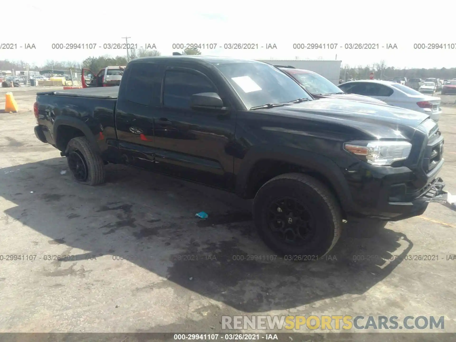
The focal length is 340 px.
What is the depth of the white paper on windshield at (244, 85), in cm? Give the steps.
Endpoints: (231, 78), (261, 89)
Actual size ≈ 35.4 cm
Size in the image = √((261 - 231)² + (89 - 78)²) = 32 px
Distance = focal length × actual size / size in the image = 340 × 35.4 / 32 = 376.1 cm
